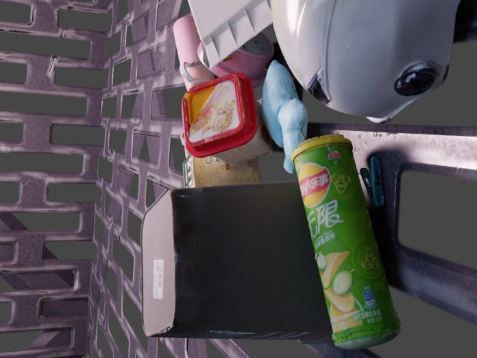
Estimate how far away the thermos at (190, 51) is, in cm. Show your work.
Edge pixels: (177, 19), (201, 83)
Actual size across the view ~ 14.0 cm
Size in the image = sqrt((201 - 177)**2 + (83 - 19)**2) = 68 px
Focal length ~ 630 px
Distance from the camera = focal length * actual size / size in the image = 630 * 14.0 / 68 = 129.7 cm
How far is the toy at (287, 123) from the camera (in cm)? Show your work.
Edge pixels: (274, 60), (292, 173)
Actual size across the view ~ 16.2 cm
Size in the image = sqrt((292 - 274)**2 + (173 - 60)**2) = 114 px
Distance from the camera = focal length * actual size / size in the image = 630 * 16.2 / 114 = 89.5 cm
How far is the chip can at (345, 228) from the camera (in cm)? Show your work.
Edge pixels: (321, 136), (368, 348)
Actual size across the view ~ 23.3 cm
Size in the image = sqrt((368 - 321)**2 + (348 - 136)**2) = 217 px
Distance from the camera = focal length * actual size / size in the image = 630 * 23.3 / 217 = 67.6 cm
